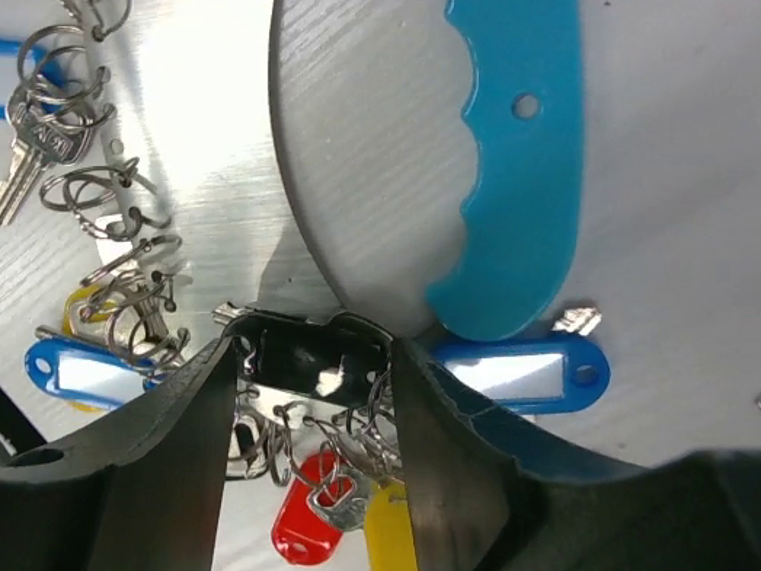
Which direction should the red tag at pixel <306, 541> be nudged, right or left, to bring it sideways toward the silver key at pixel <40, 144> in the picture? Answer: left
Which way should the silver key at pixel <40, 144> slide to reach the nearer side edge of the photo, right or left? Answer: left
